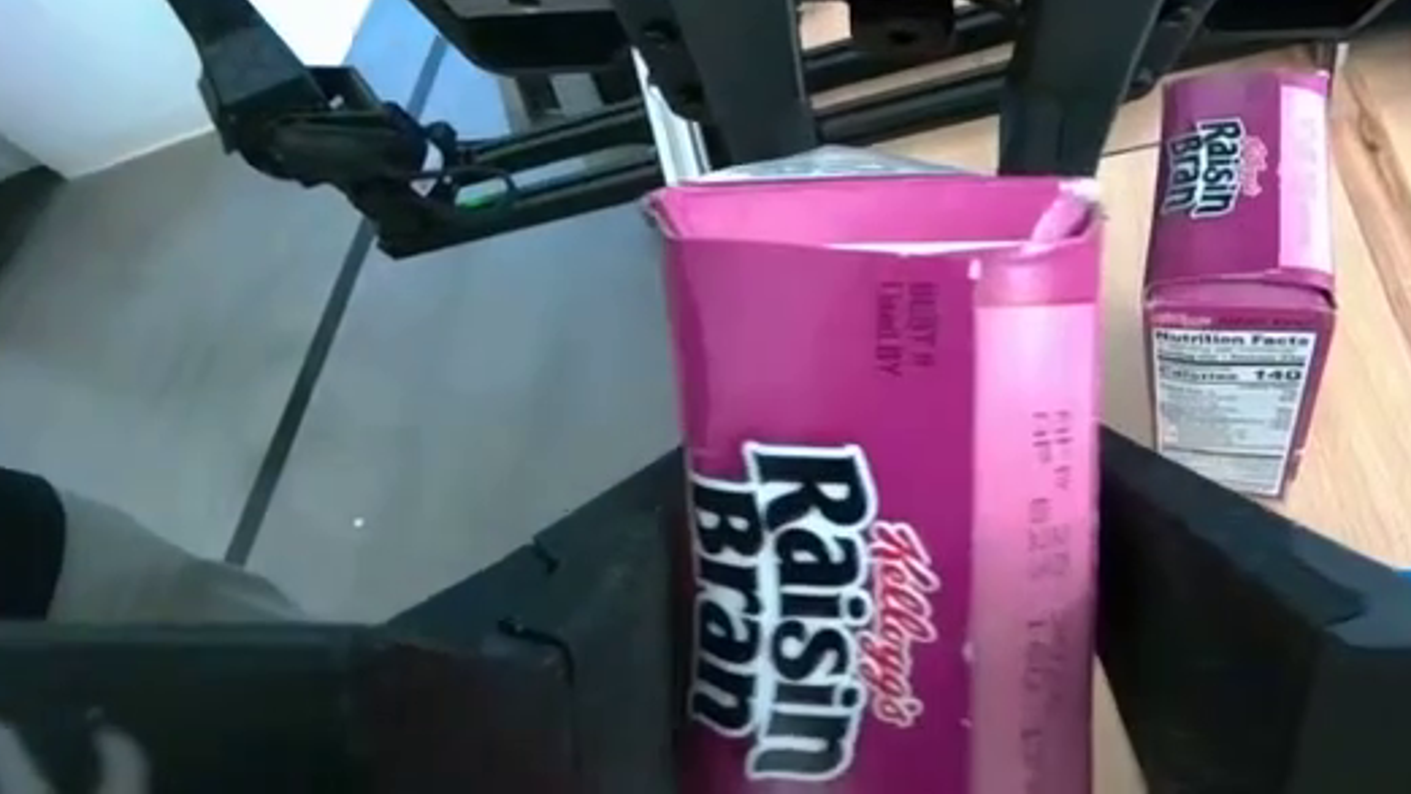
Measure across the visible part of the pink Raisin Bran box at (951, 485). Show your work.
True size ≈ 3.7 cm
Edge pixels: (689, 485), (1095, 485)
Size in the image = 1095 - 689 = 406 px
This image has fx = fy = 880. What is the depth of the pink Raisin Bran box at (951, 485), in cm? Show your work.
Depth = focal length · true size / size in the image = 880 · 3.7 / 406 = 8.0 cm
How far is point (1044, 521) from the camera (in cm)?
7.8
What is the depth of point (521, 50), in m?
0.186
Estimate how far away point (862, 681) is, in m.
0.079
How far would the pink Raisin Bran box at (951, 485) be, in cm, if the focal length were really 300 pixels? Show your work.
Depth = focal length · true size / size in the image = 300 · 3.7 / 406 = 2.7 cm
